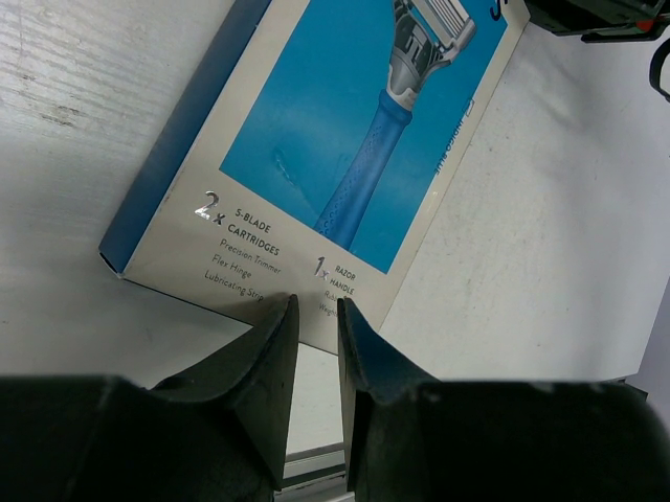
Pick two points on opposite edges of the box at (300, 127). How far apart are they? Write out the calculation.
True span ≈ 11.4 cm
Opposite edges: (194, 76), (442, 197)
Apparent span = √((442 − 194)² + (197 − 76)²) = 276 px
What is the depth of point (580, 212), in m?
0.376
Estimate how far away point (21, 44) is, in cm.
11.2
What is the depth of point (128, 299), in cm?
14.6
